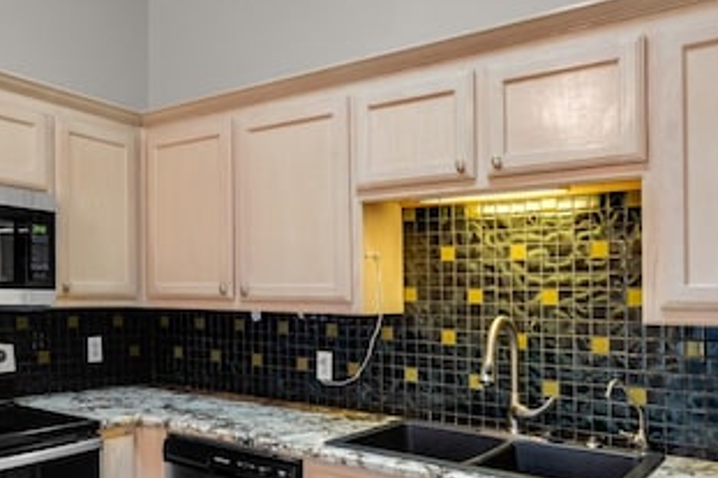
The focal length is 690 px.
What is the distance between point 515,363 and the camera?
233cm

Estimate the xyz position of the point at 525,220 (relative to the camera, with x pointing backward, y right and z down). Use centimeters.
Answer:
(-242, 54, -5)

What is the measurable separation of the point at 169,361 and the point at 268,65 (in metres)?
1.48

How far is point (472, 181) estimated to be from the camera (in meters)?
2.20

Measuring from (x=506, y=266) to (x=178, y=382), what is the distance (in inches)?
67.1

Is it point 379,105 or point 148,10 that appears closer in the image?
point 379,105

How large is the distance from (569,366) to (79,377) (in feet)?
6.81

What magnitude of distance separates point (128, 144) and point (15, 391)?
3.82 feet

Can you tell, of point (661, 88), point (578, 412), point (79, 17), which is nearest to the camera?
point (661, 88)

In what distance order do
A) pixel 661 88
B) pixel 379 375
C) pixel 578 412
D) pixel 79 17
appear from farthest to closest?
1. pixel 79 17
2. pixel 379 375
3. pixel 578 412
4. pixel 661 88

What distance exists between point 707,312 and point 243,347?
1860 millimetres

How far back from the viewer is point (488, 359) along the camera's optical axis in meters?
2.17

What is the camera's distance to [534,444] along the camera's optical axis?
2.22 m

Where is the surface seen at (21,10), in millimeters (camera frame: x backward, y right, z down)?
(-2900, -1450, -978)

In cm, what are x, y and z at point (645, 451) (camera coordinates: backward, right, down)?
(-211, 83, 63)

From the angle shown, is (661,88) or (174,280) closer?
(661,88)

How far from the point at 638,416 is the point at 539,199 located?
74 centimetres

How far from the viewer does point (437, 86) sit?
2259 millimetres

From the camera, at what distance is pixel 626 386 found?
7.24ft

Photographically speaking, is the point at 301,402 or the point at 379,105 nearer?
the point at 379,105

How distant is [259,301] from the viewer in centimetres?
265

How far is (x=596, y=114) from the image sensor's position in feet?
6.58

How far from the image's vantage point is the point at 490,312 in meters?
2.46
